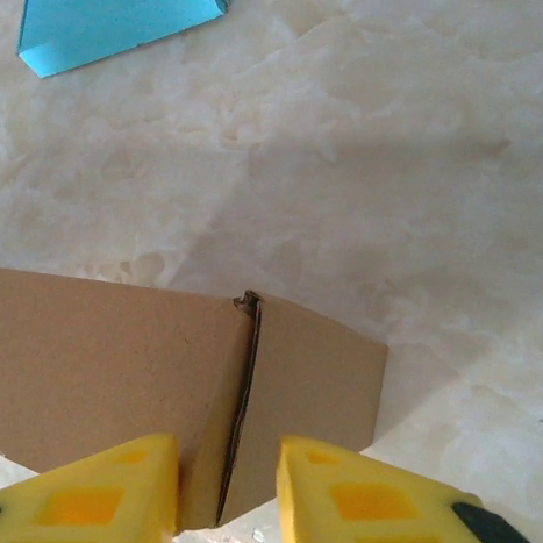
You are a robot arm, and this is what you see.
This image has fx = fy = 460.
- L/R offset from the jaws to the cardboard box @ (x=45, y=369): left: 5.1 cm
- Image up/down needed from the gripper's centerline for the blue box @ (x=66, y=34): up
- required lateral move for the blue box @ (x=66, y=34): left
